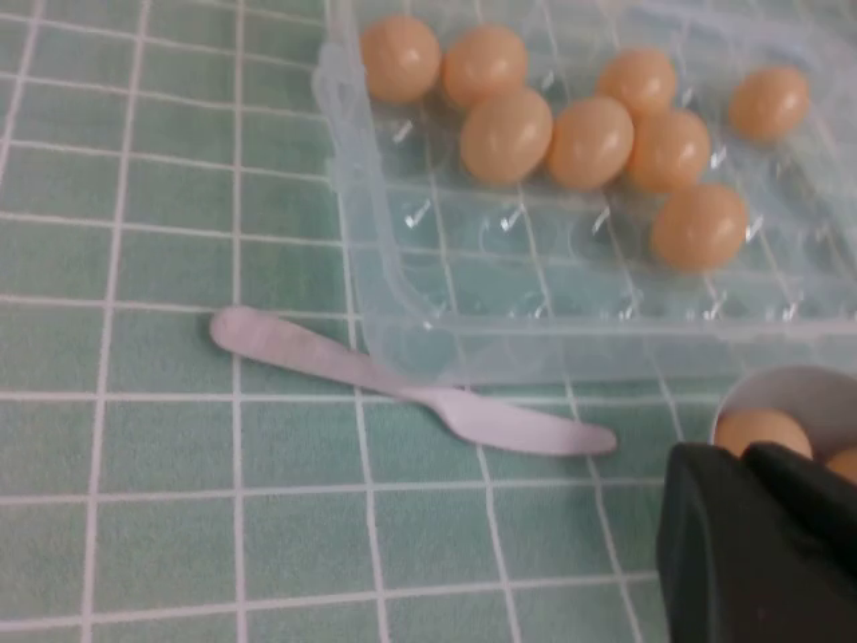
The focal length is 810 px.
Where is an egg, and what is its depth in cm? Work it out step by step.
Position in the image: (506, 130)
Edges: (461, 154), (552, 123)
Size in pixels = sqrt((552 - 461)**2 + (154 - 123)**2) = 96 px
True size ~ 4.6 cm
Distance = focal length * true size / size in pixels = 810 * 4.6 / 96 = 38.8 cm
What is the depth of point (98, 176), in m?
0.354
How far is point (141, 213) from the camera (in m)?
0.349
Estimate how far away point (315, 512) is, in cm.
29.8
